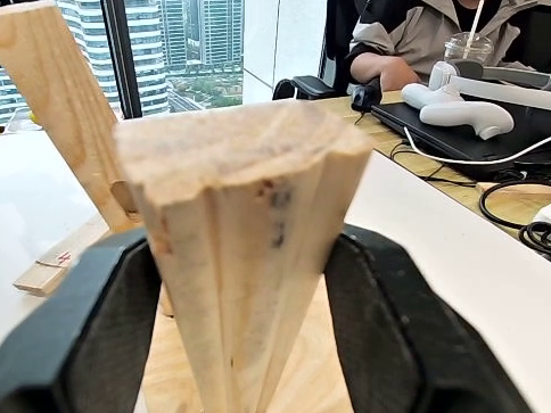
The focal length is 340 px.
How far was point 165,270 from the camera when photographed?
0.232 ft

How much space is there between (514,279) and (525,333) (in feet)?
0.22

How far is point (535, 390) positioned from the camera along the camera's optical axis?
273mm

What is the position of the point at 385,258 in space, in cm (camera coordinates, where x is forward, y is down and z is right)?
(7.2, 1.1, 2.2)

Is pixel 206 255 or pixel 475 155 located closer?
pixel 206 255

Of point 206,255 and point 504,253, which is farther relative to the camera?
point 504,253

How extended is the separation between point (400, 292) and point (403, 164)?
0.53m

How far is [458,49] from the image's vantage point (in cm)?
77.8

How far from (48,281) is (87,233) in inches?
2.45

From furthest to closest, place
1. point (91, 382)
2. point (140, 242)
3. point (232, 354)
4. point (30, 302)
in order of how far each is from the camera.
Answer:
point (30, 302) → point (232, 354) → point (140, 242) → point (91, 382)

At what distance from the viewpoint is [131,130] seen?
6.4 cm

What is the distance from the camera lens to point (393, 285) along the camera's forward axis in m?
0.07

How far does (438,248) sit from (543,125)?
0.35 metres

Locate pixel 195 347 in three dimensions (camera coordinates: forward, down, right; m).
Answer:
(0.102, 0.043, -0.024)

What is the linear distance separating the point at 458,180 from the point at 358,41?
0.73 m

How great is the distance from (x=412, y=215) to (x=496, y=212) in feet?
0.39

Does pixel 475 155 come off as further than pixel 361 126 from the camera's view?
No

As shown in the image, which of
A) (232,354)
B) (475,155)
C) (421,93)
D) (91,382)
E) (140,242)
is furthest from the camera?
(421,93)

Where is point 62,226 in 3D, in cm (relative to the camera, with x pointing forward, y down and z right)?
(37.2, 2.3, -24.2)

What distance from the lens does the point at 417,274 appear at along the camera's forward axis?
6.9 cm

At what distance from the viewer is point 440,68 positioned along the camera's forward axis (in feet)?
2.24

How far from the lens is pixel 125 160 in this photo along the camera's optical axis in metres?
0.06

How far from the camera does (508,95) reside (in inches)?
22.95
